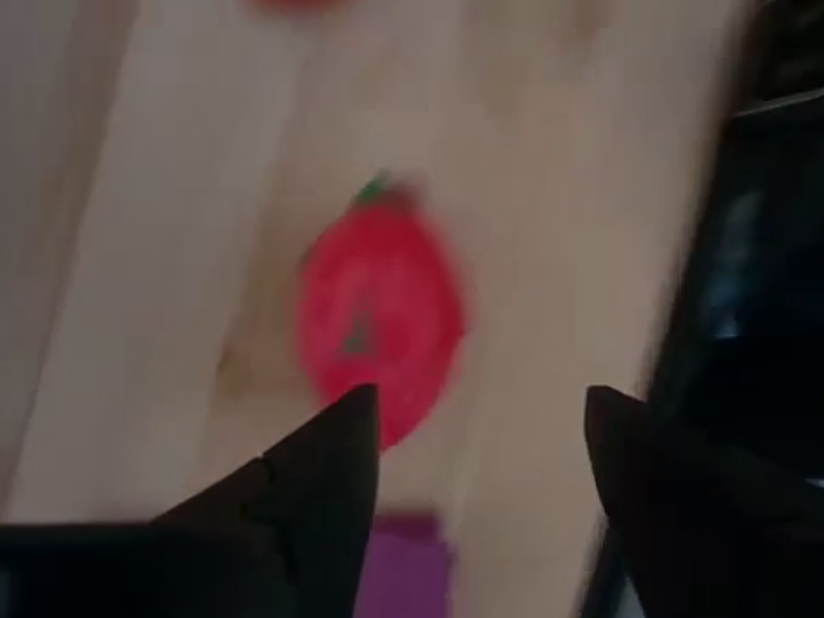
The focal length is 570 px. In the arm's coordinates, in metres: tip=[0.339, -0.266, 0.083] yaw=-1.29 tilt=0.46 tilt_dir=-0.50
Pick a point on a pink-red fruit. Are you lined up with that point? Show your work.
Pink-red fruit: pixel (378, 328)
Where the gripper would land: (415, 385)
Gap right in the image ≈ -0.010 m
Gap up in the image ≈ 0.016 m
Image right, in the arm's axes = (cos(yaw), sin(yaw)) = (cos(-1.29), sin(-1.29)) = (0.277, -0.961)
Image up, in the arm's axes = (-sin(yaw), cos(yaw)) = (0.961, 0.277)
Move = gap right · image right + gap up · image up = -0.010 · (0.277, -0.961) + 0.016 · (0.961, 0.277) = (0.013, 0.014) m
New position = tip + move = (0.339, -0.266) + (0.013, 0.014) = (0.352, -0.252) m
Length of the move = √(0.013² + 0.014²) = 0.019 m
Lined up (within 0.02 m)? 0.019 < 0.02, so yes
